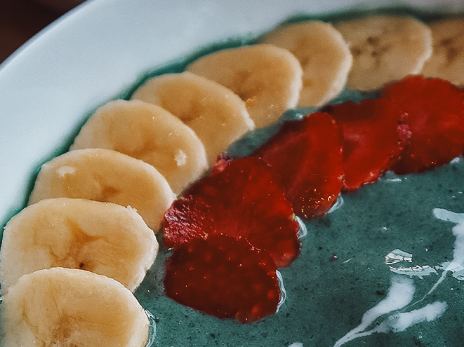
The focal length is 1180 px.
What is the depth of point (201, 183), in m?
0.26
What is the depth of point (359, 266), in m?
0.24
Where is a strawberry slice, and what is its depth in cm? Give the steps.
Position in the image: (236, 210)
Edges: (173, 201), (295, 217)
Apparent size = √((295 − 173)² + (217 − 201)²) = 123 px
True size ≈ 2.6 cm
Depth = focal length × true size / apparent size = 1180 × 2.6 / 123 = 24.9 cm
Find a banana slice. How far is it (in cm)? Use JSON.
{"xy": [64, 343], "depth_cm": 22.8}
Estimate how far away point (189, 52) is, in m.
0.28
